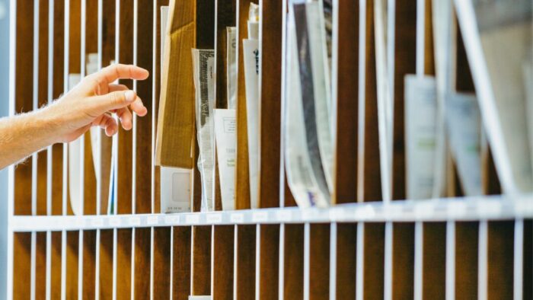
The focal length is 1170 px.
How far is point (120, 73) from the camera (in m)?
2.151
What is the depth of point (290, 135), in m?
1.636
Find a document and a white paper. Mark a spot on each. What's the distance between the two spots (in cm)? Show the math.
Document: pixel (205, 120), depth ~ 202.4 cm
White paper: pixel (253, 113), depth ~ 185.2 cm
Offset in the image plane ~ 8.4 cm
Depth offset = 202.4 - 185.2 = 17.2 cm
Total distance = sqrt(offset in the image plane**2 + depth offset**2) = sqrt(8.4**2 + 17.2**2) = 19.1 cm
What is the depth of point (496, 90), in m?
1.307
